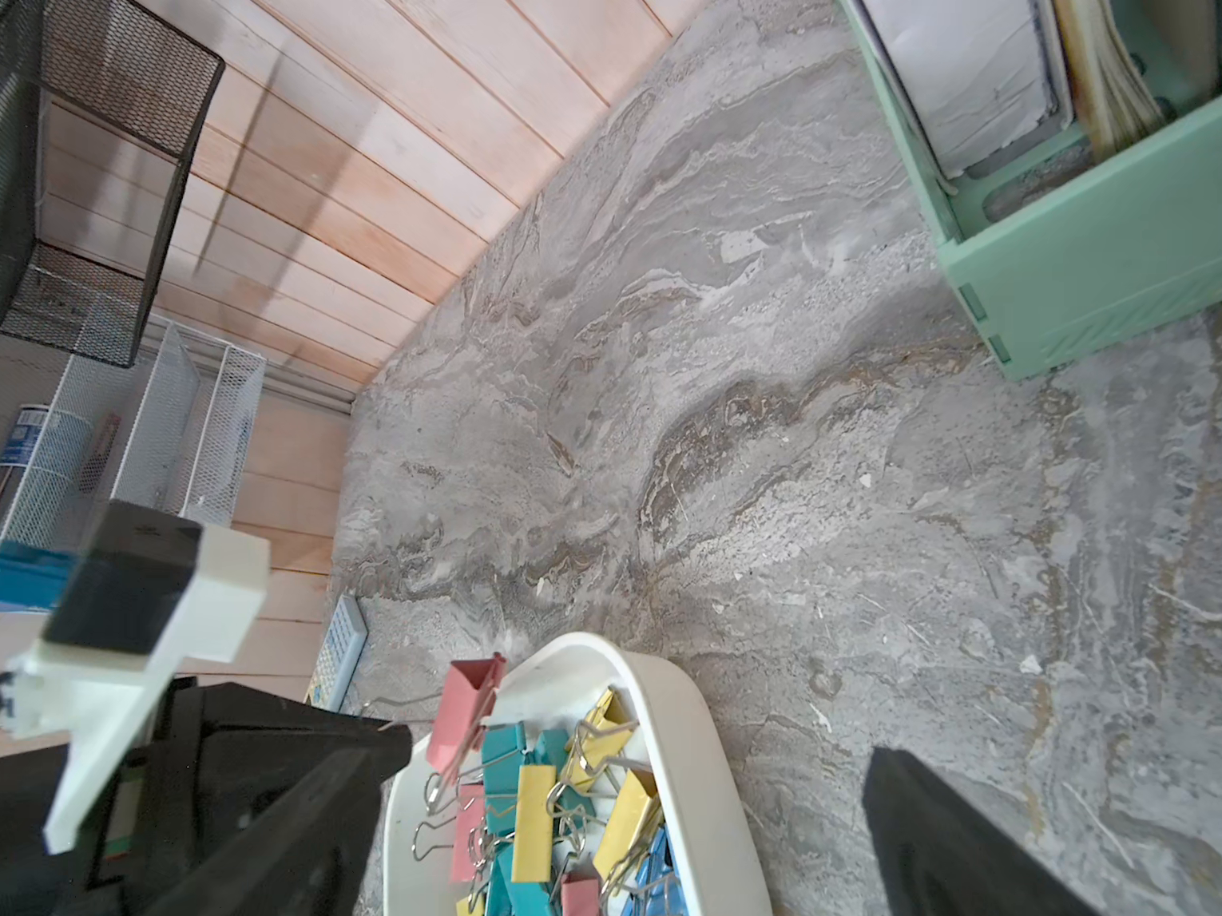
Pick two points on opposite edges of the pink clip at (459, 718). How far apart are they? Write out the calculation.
Physical size ~ 5.4 cm
Edges: (441, 775), (480, 659)
Apparent size = sqrt((480 - 441)**2 + (775 - 659)**2) = 122 px
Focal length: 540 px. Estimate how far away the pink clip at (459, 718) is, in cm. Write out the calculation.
Distance from the camera = focal length * physical size / apparent size = 540 * 5.4 / 122 = 23.9 cm
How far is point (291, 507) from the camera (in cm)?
81.0
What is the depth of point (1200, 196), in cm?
13.5
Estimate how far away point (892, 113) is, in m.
0.170
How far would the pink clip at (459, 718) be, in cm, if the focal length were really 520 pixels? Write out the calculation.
Distance from the camera = focal length * physical size / apparent size = 520 * 5.4 / 122 = 23.0 cm
